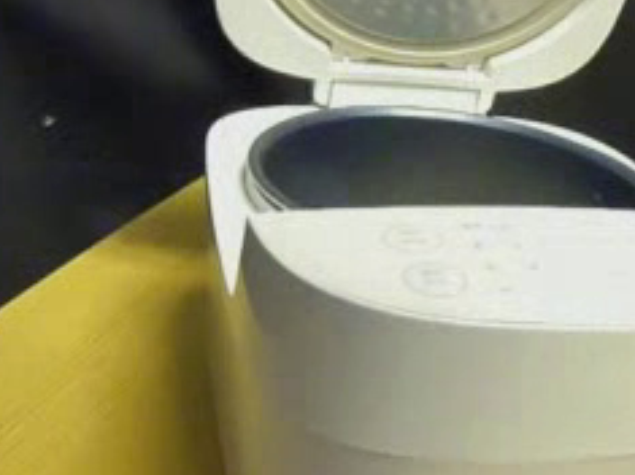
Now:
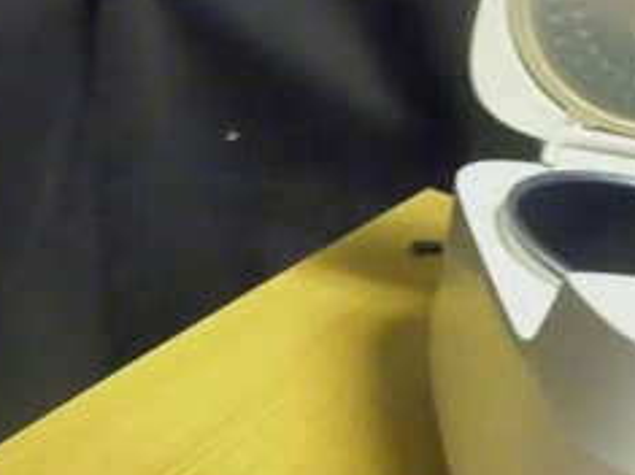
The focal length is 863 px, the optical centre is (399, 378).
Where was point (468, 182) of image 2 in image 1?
[220, 135]
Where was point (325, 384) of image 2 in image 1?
[115, 368]
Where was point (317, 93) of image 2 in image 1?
[124, 66]
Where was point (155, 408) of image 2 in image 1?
out of view
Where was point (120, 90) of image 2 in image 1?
out of view
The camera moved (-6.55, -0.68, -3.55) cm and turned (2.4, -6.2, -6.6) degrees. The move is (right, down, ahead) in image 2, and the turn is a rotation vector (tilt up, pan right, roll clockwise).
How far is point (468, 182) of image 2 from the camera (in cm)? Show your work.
Same point in image 1: (220, 135)
Lens distortion: too large to triangulate
Depth by eye ≈ 46.2 cm
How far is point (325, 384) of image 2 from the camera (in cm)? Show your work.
Same point in image 1: (115, 368)
Lens distortion: too large to triangulate
Depth by eye ≈ 53.5 cm
